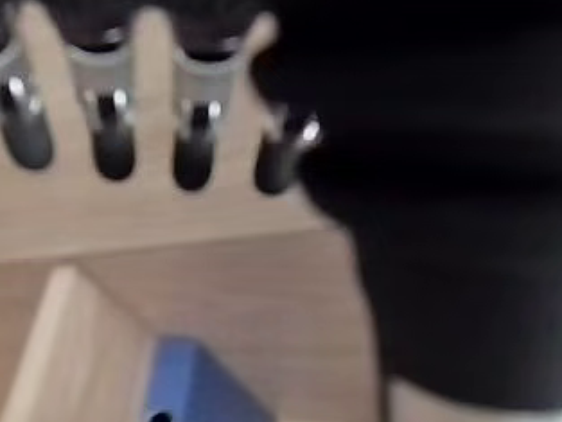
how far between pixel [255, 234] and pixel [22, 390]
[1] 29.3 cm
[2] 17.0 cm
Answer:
2
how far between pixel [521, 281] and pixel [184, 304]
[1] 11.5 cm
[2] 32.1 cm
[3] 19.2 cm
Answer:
2
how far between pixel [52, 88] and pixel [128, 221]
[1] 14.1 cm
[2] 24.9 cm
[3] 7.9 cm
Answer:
3
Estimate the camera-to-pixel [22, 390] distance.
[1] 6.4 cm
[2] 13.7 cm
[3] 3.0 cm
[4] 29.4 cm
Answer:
4
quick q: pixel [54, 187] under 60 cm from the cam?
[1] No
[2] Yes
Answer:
2
